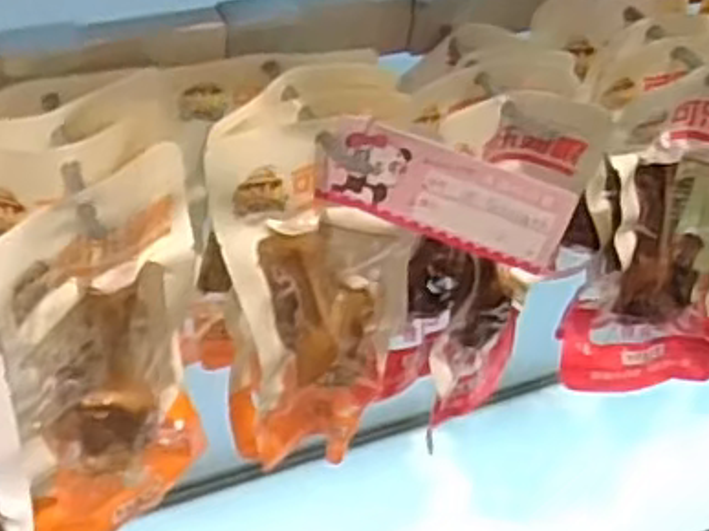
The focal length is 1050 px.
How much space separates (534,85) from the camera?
46.5 cm

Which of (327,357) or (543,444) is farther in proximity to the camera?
(543,444)

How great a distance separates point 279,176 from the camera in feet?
1.373

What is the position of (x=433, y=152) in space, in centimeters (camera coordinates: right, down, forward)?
(3.1, -4.5, 41.9)

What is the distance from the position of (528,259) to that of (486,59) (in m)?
0.095

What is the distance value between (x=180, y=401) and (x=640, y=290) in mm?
234

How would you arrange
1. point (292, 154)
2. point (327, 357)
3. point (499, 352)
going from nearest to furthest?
1. point (292, 154)
2. point (327, 357)
3. point (499, 352)

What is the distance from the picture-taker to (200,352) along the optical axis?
54.7 cm

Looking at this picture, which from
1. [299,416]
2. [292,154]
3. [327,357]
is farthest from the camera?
[299,416]

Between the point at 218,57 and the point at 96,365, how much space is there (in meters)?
0.139

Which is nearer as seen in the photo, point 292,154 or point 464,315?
point 292,154

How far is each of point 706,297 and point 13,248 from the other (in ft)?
1.188

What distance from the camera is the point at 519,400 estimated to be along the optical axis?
0.804 meters

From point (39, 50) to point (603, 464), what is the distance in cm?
50.9

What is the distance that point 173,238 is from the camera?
42.4 cm

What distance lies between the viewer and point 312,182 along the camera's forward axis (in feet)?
1.401

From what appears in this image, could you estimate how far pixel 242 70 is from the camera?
458 millimetres

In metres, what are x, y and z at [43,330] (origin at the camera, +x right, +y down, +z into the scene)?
(-0.113, 0.024, 0.387)

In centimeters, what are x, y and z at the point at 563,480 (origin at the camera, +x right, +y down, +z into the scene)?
(14.9, 15.4, 74.8)

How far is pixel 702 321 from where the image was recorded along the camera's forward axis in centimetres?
56.1

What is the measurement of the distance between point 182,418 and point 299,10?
196 mm

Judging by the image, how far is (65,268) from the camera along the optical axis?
0.391m

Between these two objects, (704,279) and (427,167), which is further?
(704,279)
